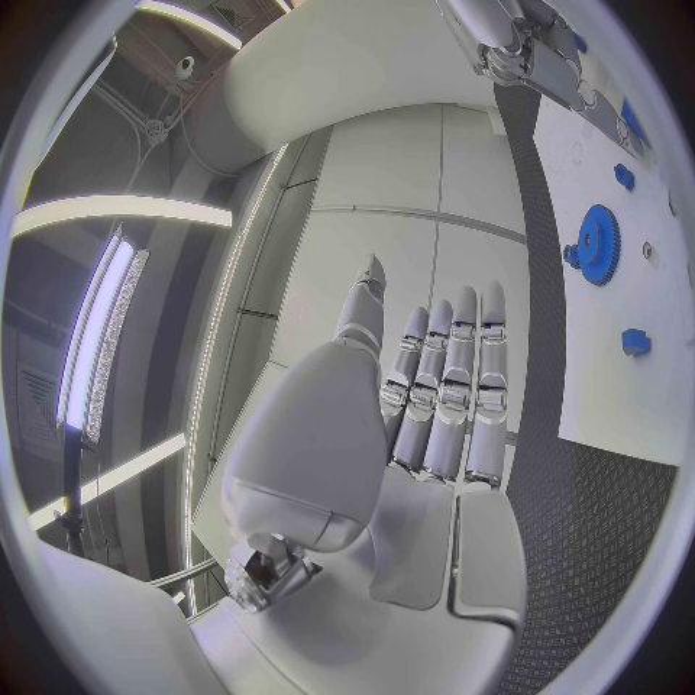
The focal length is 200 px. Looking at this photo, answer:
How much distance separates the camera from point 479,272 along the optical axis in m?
0.810

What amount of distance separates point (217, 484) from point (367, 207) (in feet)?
4.894

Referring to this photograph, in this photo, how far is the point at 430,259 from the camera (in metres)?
0.897

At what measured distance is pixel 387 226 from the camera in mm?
993

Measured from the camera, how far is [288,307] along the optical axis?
1150mm

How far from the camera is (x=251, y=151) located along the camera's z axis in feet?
4.070

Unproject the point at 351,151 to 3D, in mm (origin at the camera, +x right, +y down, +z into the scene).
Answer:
(3, -1149, 1147)

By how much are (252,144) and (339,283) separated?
1.320m

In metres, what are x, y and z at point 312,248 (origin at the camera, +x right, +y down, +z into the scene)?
(-0.241, -0.503, 1.145)

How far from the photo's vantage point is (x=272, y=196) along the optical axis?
1.822m

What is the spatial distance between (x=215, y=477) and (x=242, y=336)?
4.008ft

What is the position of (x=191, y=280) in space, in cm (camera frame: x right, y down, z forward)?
(-145.0, -50.7, 140.5)

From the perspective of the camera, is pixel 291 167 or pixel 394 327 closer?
pixel 394 327

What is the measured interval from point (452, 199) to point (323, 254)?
793 mm

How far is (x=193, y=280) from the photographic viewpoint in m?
1.415

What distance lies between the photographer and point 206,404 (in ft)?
5.393

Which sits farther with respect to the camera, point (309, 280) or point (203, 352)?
point (203, 352)

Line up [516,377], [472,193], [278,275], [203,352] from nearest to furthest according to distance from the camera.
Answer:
[516,377] → [472,193] → [203,352] → [278,275]

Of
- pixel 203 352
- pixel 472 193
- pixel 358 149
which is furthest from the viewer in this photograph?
pixel 203 352

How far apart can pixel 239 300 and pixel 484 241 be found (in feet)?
6.828

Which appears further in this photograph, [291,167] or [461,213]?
[291,167]

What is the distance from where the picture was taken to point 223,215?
1.049m

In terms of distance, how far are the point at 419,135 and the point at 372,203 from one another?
0.585m
